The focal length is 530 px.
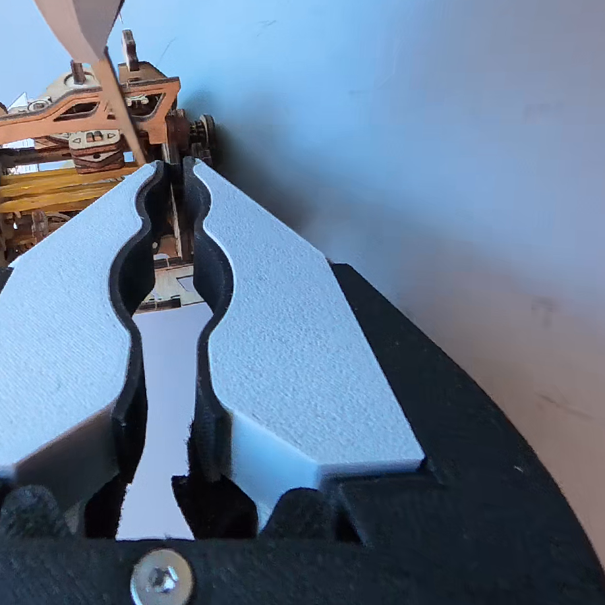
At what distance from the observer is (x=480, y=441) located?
3.05 inches

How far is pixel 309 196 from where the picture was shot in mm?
167

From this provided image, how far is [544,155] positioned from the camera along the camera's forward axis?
0.444ft

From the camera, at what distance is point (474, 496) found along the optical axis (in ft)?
0.236

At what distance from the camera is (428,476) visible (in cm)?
7.3

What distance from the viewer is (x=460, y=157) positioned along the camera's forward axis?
14.4cm

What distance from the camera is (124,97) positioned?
12.1 cm

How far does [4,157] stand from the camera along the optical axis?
0.136m
